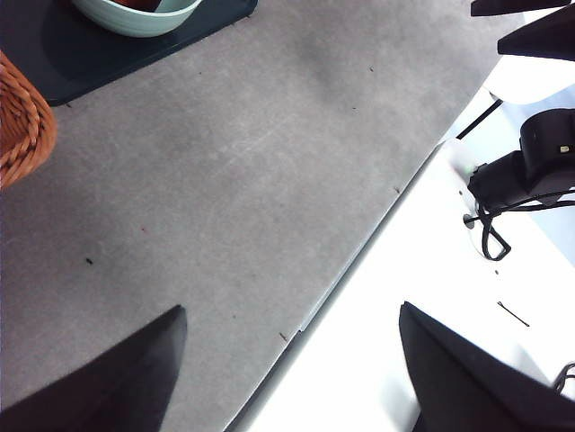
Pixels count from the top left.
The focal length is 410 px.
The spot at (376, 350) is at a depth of 15 inches.
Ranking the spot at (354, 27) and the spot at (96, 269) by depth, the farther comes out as the spot at (354, 27).
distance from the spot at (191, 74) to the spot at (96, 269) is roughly 8 inches
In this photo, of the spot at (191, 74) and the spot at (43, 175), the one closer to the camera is the spot at (43, 175).
